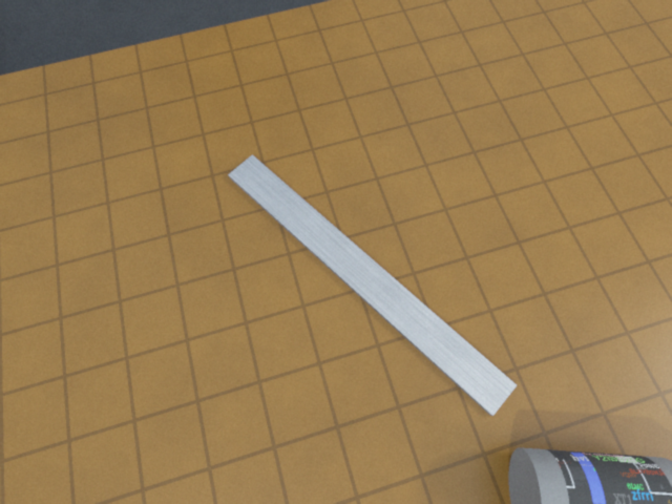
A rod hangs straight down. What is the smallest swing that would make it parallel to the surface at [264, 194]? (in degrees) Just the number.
90
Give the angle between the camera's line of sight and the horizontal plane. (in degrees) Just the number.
68
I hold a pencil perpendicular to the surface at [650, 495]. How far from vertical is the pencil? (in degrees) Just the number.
14
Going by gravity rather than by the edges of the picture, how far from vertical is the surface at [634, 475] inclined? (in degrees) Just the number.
53
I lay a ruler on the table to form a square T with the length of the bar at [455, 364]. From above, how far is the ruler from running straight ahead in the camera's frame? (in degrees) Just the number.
44
